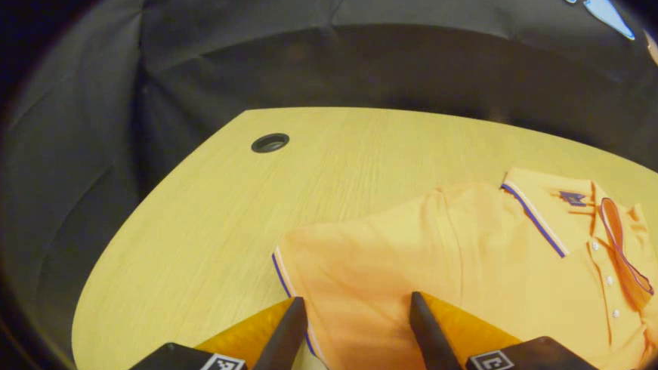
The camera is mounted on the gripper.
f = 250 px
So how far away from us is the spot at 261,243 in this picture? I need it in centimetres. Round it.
20 cm

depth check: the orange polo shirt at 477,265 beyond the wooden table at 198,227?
no

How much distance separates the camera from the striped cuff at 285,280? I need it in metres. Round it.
0.15 m

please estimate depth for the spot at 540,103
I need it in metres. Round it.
0.31 m

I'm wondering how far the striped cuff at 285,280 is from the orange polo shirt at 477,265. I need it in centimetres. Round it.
14 cm

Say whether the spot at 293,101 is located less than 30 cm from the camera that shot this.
no

